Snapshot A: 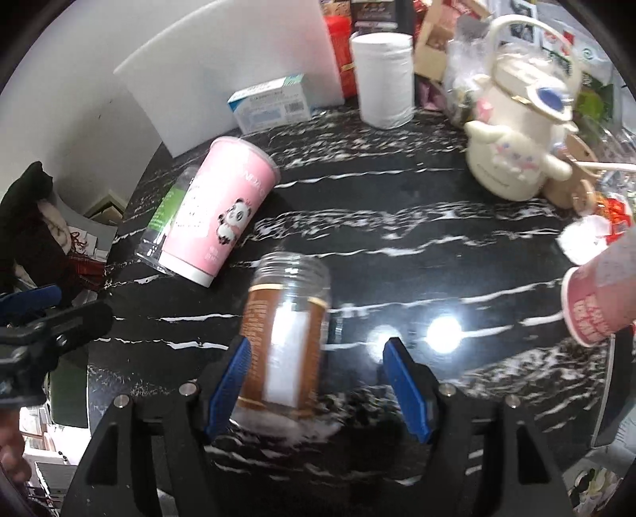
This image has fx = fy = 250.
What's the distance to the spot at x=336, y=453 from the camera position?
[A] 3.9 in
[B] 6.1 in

B

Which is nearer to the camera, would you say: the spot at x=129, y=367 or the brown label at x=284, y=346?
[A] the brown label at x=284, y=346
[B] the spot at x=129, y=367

A

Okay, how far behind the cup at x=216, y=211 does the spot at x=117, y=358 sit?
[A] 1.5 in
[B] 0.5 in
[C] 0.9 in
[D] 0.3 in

A

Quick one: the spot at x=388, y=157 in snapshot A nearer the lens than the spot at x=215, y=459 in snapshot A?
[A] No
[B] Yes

A

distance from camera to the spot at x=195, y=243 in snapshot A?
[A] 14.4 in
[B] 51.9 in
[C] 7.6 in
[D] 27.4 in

C

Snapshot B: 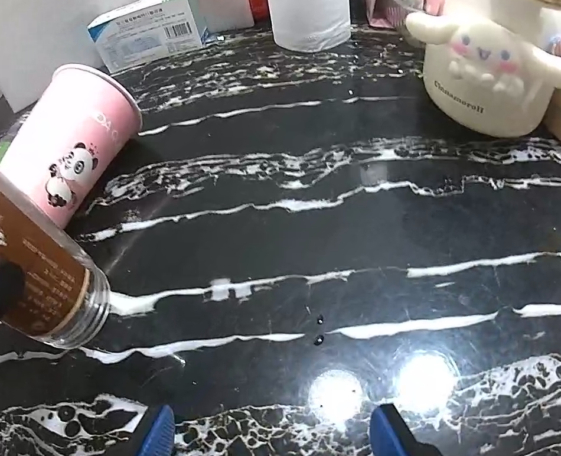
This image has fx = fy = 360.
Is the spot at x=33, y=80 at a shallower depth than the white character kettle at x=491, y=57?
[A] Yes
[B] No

B

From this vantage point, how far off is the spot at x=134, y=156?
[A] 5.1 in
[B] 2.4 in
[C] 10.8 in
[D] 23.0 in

C

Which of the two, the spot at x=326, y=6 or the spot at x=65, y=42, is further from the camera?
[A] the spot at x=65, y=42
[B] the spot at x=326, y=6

A

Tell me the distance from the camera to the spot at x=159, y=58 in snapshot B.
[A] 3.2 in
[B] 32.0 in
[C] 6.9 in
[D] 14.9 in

D

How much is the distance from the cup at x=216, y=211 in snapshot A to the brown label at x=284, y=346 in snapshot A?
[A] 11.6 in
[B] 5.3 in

B

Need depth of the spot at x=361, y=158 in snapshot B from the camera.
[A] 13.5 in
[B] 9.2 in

B

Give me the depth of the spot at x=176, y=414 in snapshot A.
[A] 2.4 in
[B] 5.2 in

A

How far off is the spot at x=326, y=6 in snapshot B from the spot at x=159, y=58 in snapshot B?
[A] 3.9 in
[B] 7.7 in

B

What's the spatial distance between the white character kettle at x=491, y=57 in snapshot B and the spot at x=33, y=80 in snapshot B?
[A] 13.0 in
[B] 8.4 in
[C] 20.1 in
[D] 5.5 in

C

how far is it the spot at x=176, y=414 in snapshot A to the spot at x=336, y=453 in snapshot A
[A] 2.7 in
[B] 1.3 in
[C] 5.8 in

C

